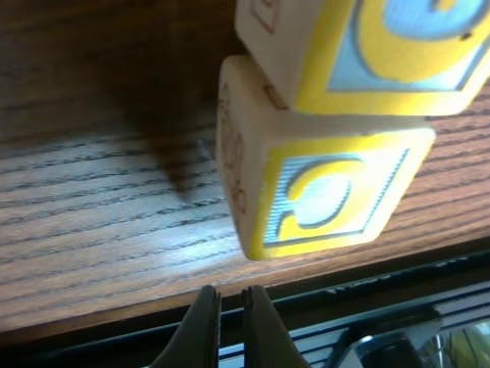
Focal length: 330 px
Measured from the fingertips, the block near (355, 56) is 3 inches away.
